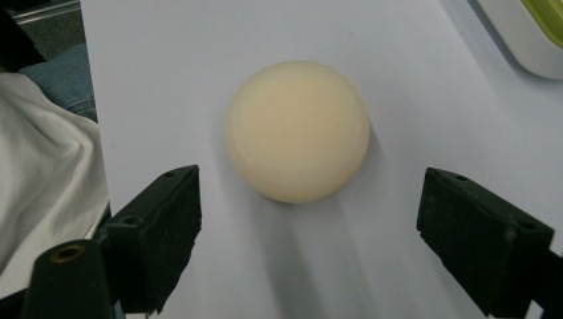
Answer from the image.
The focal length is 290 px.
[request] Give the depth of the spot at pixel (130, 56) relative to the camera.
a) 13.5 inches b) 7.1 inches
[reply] b)
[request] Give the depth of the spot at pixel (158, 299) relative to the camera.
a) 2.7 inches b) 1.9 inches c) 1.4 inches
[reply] a)
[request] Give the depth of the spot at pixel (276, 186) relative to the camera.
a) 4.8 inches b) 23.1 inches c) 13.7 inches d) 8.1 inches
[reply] a)
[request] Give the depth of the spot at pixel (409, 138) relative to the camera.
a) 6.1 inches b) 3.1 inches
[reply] a)
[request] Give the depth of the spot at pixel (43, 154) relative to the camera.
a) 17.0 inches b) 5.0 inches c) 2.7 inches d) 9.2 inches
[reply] d)
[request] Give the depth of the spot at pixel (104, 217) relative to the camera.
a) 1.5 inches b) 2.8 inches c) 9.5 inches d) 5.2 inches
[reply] c)
